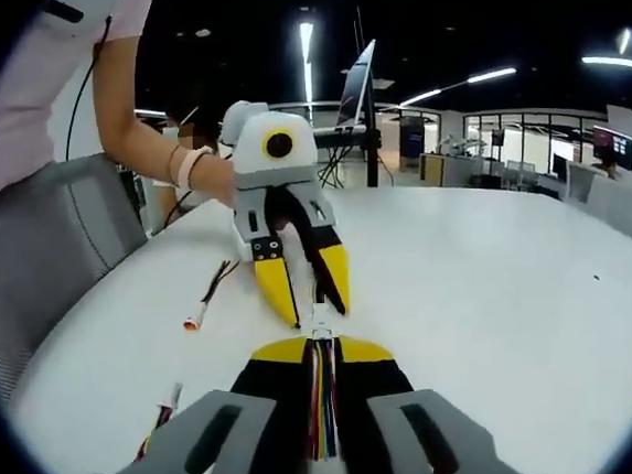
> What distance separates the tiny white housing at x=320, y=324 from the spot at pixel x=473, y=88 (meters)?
6.01 metres
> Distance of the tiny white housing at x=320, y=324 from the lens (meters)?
0.13 metres
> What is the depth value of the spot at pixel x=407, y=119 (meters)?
4.88 metres
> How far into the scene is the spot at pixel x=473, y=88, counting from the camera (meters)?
3.57 metres
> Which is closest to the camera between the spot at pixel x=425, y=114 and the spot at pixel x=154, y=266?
The spot at pixel x=154, y=266
